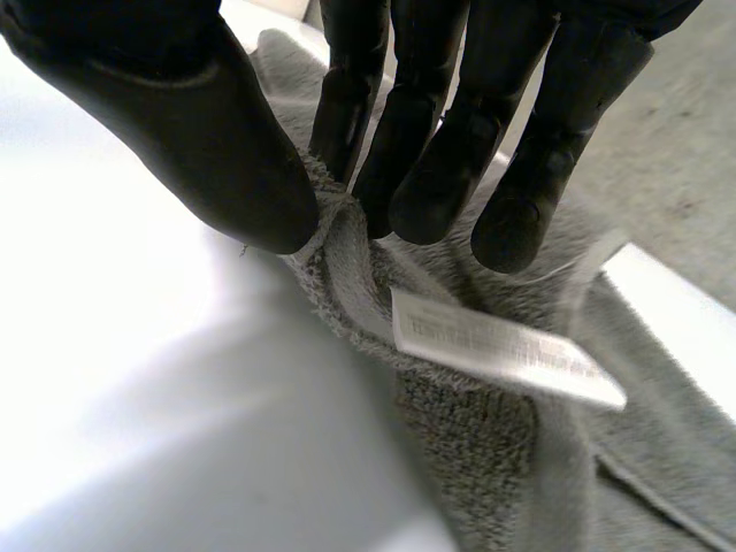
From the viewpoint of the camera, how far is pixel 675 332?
0.462 m

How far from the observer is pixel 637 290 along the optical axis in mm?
503

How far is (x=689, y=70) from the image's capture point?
56.8 centimetres

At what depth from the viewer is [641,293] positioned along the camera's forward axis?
0.499 m

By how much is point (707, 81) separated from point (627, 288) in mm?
297

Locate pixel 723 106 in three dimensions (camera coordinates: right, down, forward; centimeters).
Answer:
(44.3, -20.4, 55.3)

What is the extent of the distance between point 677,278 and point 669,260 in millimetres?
33

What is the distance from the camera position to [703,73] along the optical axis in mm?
560

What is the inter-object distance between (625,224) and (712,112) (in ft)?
0.549

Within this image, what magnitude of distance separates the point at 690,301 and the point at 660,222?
12.3 cm

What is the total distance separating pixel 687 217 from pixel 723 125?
0.117 meters

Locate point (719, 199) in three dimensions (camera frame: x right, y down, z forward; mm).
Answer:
(452, -92, 570)

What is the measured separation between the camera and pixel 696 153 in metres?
0.577

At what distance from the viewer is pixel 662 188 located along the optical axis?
605 millimetres

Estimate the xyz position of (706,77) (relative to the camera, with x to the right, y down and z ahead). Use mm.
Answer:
(427, -242, 558)

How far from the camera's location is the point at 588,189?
2.172 ft

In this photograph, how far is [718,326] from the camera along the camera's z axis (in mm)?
523
